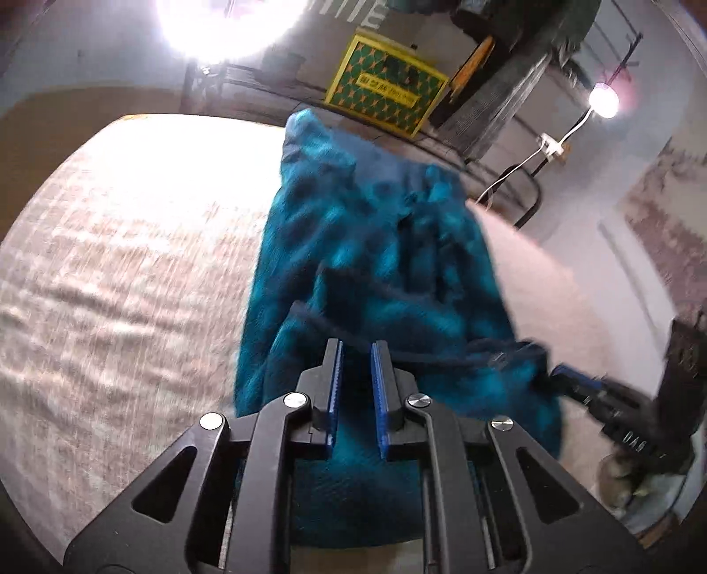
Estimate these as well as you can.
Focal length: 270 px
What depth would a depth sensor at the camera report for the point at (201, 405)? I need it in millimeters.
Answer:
Around 131 millimeters
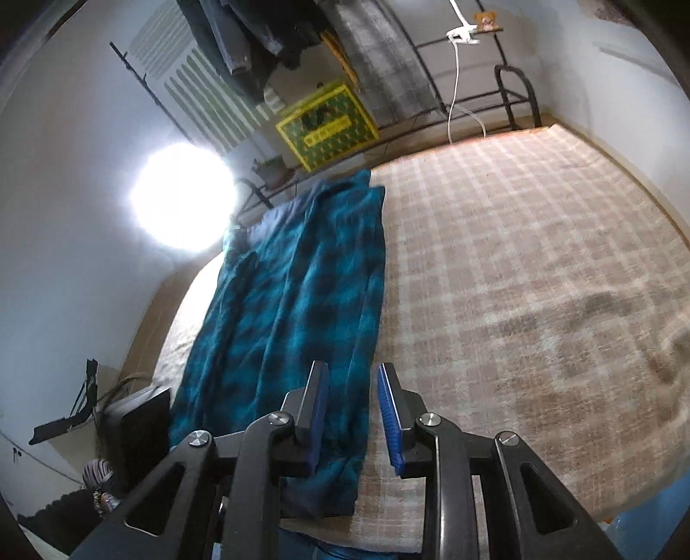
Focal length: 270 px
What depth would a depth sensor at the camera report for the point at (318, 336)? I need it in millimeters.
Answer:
Around 308 millimeters
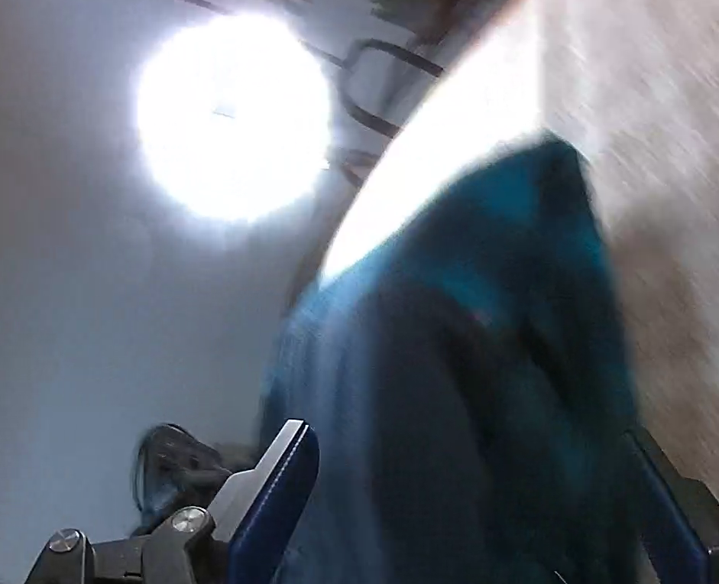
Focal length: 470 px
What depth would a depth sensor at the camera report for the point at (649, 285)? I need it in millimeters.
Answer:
Around 133 millimeters
